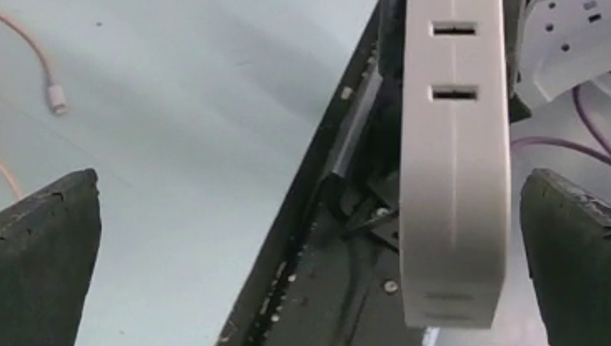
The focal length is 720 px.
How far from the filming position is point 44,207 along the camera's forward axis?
0.120 m

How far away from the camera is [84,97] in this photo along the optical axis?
49.9cm

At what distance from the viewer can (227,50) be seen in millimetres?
579

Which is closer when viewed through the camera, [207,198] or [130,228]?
[130,228]

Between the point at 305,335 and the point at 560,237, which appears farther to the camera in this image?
the point at 305,335

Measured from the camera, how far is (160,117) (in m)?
0.525

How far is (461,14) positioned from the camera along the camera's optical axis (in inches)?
4.88

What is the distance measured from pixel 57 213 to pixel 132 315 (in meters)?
0.352

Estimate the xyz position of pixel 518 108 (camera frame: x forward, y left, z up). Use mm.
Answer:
(514, -154, 47)

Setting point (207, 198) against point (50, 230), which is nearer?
point (50, 230)

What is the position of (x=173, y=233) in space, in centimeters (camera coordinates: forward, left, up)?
(49.6, 8.9, -4.0)

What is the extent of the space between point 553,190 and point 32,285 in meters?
0.090

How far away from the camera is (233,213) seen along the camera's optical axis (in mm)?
525

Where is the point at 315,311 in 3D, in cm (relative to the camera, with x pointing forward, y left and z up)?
(52.4, -0.7, -9.8)

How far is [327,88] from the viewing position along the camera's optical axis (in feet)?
2.030

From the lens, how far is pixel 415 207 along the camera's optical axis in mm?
112

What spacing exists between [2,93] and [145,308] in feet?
0.554

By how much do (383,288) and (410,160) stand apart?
1.501ft

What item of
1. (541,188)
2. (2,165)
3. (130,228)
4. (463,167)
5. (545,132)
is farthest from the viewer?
(545,132)

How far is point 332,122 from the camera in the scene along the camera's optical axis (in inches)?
23.86

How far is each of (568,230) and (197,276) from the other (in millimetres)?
393

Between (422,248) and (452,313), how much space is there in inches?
0.73

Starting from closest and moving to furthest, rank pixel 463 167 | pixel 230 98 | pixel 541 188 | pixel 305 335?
pixel 463 167, pixel 541 188, pixel 305 335, pixel 230 98
